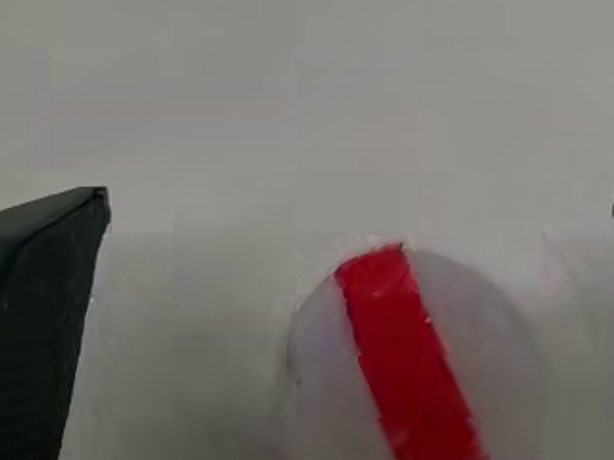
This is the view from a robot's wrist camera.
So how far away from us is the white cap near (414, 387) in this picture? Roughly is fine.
9 centimeters

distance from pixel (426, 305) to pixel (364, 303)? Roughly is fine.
1 centimeter

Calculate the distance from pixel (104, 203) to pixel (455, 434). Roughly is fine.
5 centimeters

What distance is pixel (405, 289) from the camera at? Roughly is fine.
10 centimeters

